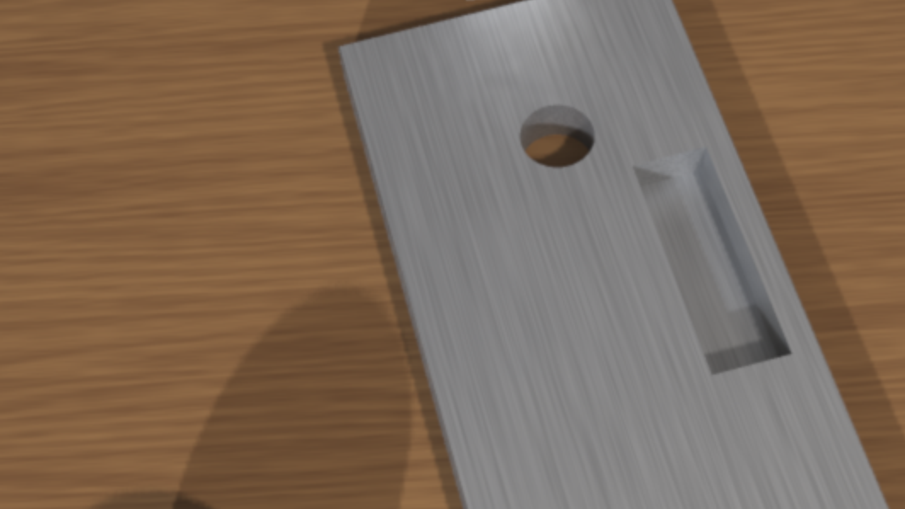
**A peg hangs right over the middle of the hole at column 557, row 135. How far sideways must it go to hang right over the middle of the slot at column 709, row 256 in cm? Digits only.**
5

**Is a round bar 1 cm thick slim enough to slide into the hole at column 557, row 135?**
yes

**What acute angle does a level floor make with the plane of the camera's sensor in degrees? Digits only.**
29

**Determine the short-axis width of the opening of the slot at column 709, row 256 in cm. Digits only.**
2

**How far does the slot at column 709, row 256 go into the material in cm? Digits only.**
1

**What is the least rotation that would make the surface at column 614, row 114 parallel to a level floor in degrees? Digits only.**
0

